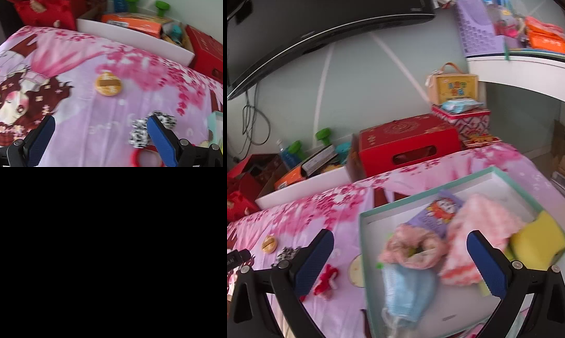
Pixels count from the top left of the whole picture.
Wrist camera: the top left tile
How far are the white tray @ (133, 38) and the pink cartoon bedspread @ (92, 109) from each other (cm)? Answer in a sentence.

Going straight from the white tray @ (133, 38) to the pink cartoon bedspread @ (92, 109) covers 25.7 centimeters.

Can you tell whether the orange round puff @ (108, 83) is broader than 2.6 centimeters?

Yes.

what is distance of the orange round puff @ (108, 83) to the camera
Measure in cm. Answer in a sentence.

The range from the camera to the orange round puff @ (108, 83) is 24.1 centimeters.

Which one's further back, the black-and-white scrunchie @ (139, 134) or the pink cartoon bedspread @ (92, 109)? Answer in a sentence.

Of the black-and-white scrunchie @ (139, 134) and the pink cartoon bedspread @ (92, 109), the camera is farther from the pink cartoon bedspread.

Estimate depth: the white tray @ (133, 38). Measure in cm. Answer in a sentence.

The white tray @ (133, 38) lies at roughly 35.9 centimeters from the camera.

